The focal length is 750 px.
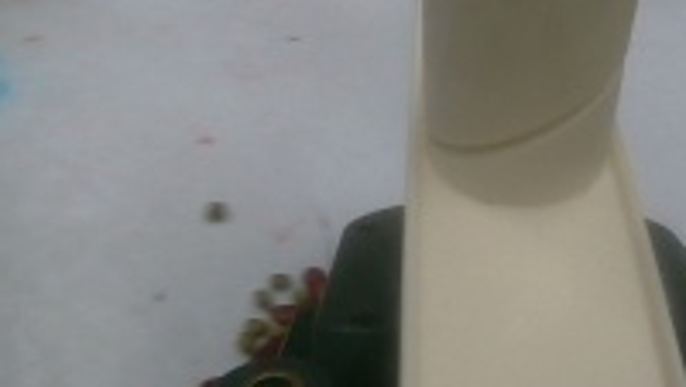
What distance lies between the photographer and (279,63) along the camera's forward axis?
0.263 metres

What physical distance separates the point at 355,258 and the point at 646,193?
17.1 cm

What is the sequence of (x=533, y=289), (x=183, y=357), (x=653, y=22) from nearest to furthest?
(x=533, y=289)
(x=183, y=357)
(x=653, y=22)

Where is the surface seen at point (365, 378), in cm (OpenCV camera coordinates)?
(0.3, 2.0, 8.0)

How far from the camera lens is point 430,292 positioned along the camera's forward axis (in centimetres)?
8.5

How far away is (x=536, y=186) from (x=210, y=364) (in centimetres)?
10.8

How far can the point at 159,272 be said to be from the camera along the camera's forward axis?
0.639 feet

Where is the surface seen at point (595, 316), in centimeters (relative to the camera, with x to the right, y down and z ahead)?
(2.8, 1.4, 7.9)

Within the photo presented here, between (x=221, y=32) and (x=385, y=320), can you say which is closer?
(x=385, y=320)

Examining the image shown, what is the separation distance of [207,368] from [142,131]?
8.6cm

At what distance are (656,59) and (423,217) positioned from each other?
24.1 centimetres

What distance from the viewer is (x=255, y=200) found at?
21.6 centimetres

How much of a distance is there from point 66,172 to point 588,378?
176 millimetres

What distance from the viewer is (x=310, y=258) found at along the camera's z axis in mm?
202

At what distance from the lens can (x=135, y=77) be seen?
25.0cm

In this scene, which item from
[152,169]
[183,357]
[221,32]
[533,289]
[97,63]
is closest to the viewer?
[533,289]

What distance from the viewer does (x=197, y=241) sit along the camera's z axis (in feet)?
0.667

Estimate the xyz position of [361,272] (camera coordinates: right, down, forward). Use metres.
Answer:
(0.003, 0.010, 0.093)

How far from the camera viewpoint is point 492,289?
84mm

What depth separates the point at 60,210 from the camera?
8.14 inches

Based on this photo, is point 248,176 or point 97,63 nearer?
point 248,176

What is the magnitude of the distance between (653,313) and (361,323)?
3.3 centimetres
